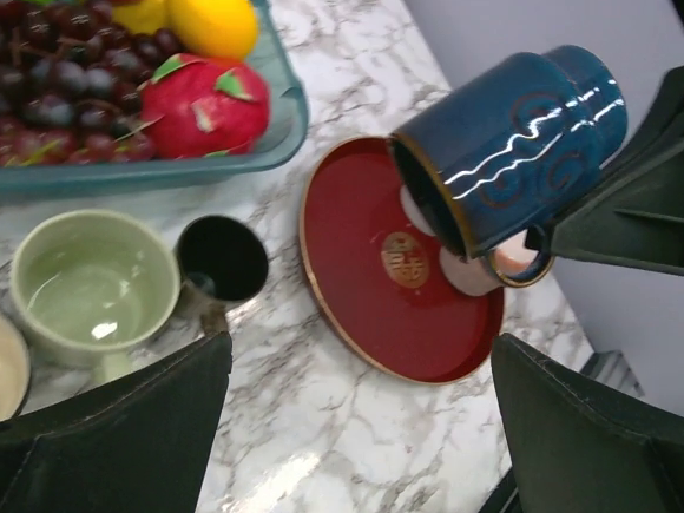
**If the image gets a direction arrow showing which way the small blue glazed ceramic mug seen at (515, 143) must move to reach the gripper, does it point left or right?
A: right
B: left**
B

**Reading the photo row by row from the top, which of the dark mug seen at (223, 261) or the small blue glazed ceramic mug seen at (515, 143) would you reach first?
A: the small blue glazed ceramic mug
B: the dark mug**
A

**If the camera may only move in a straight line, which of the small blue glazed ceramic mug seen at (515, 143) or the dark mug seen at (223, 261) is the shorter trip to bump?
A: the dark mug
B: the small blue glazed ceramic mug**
B

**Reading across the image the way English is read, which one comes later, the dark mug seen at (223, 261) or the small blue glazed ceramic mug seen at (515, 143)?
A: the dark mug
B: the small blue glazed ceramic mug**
B

